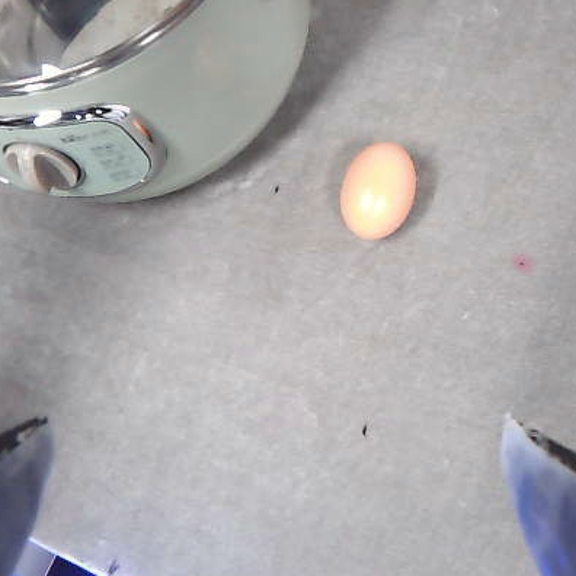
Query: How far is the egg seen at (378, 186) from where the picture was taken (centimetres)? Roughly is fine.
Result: Approximately 37 centimetres.
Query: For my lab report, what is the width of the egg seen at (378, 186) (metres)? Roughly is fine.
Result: The egg seen at (378, 186): about 0.04 metres.
